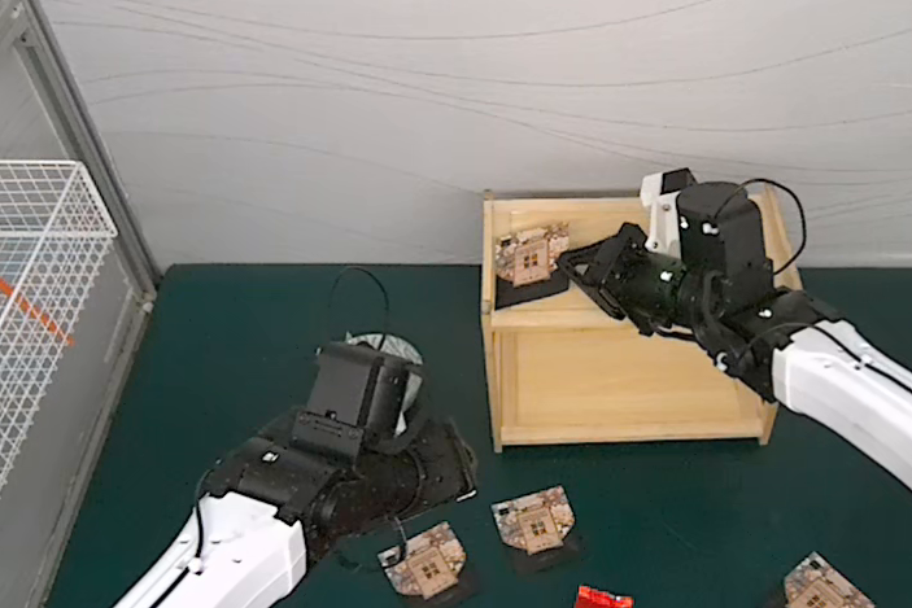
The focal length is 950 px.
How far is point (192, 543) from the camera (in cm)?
52.8
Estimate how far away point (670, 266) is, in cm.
81.0
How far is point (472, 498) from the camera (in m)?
0.763
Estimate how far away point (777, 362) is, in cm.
69.3
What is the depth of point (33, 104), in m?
1.022
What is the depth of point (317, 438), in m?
0.638
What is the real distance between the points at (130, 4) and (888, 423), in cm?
85.3
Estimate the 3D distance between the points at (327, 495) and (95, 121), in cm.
72.9
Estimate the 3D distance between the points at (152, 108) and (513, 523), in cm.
61.9
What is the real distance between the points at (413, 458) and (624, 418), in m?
0.379
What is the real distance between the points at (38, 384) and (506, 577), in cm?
47.3
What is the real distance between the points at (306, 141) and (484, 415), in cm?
39.4
